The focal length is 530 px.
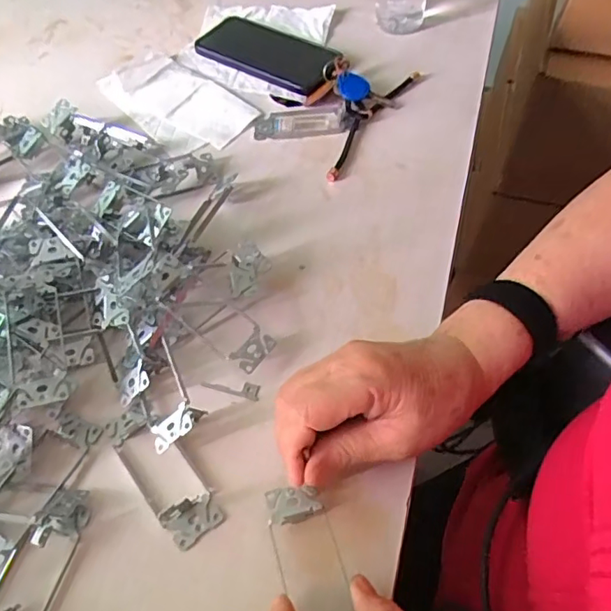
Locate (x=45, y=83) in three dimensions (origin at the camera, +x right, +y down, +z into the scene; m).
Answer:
(-0.294, -0.251, 0.594)

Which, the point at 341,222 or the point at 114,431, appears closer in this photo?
the point at 114,431

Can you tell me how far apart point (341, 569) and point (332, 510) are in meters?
0.035

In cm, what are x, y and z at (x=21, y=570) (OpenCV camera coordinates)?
(-17.2, 16.0, 30.4)

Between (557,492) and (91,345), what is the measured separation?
331mm

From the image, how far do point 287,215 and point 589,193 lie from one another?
233mm

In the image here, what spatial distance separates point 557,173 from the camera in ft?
2.746

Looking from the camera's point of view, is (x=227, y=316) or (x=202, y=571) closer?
(x=202, y=571)

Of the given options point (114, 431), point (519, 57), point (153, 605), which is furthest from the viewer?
point (519, 57)

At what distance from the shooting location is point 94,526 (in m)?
0.321

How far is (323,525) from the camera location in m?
0.321

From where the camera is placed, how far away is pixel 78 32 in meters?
0.645

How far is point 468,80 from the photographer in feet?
1.922

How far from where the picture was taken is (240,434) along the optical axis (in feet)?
1.187

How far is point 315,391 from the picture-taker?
0.303m

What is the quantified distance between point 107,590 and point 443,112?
20.11 inches

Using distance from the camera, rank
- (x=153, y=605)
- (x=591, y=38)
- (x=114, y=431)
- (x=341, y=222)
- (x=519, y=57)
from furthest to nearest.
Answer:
1. (x=519, y=57)
2. (x=591, y=38)
3. (x=341, y=222)
4. (x=114, y=431)
5. (x=153, y=605)

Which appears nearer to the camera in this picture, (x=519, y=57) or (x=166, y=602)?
(x=166, y=602)

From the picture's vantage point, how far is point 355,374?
303 mm

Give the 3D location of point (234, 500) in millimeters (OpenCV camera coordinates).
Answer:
(-46, 126, 335)

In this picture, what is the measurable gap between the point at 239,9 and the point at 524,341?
544mm

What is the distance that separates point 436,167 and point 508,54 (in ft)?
2.460

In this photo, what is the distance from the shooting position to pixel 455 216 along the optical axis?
47.6 centimetres
